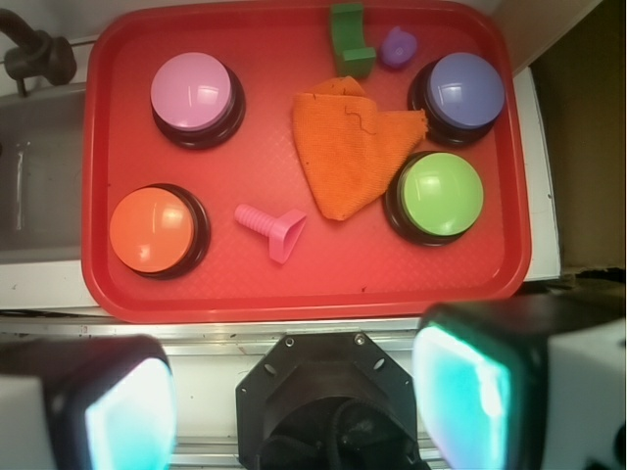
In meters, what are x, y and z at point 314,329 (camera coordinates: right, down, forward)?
(0.015, 0.078, 0.280)

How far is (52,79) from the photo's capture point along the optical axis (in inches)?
11.59

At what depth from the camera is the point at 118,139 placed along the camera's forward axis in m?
0.30

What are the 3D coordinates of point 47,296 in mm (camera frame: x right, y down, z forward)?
(-235, 53, 288)

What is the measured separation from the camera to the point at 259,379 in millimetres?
264

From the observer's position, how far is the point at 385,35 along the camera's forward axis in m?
0.31

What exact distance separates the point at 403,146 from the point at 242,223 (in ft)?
0.51

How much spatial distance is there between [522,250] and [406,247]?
0.11 metres

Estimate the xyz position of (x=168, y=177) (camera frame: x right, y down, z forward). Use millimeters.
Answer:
(-120, -57, 296)

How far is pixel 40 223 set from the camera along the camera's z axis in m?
0.29

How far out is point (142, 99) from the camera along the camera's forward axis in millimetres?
300

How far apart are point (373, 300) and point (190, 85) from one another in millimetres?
245

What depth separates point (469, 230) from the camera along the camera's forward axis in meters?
0.30

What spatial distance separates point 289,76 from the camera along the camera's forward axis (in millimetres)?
306

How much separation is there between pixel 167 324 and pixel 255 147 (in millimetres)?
178

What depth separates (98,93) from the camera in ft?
0.95

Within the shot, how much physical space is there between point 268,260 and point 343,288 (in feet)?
0.24

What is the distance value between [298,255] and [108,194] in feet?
0.61
